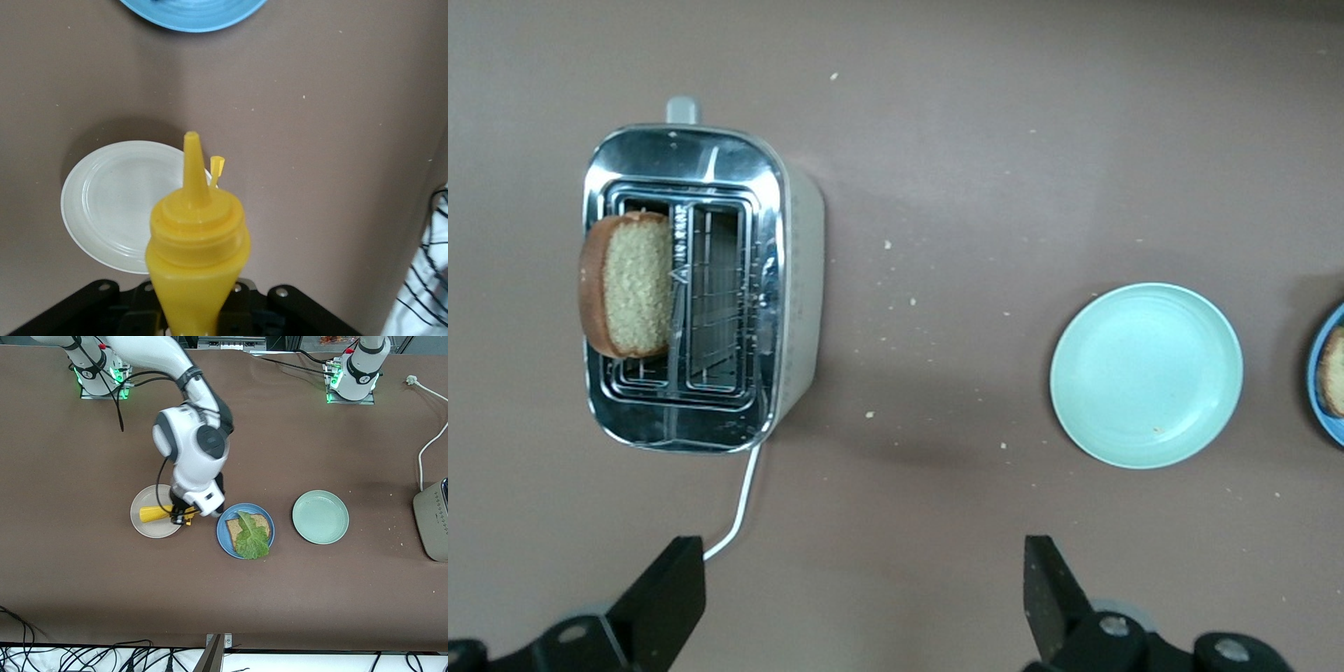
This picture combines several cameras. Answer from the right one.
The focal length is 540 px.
> Can you tell how far the pale green plate at (1146,374) is from the camera? Answer in cm. Leave out the unit.
57.3
> How far off is the toaster at (791,250) from whoever took this picture? Answer in cm. Leave out the unit.
40.9
> Order point (603,313) and point (1322,296) by distance to the camera: which is closest?
point (603,313)
> So how far away from us is point (999,574) in this picture? Answer in cm. Leave out the unit.
62.1
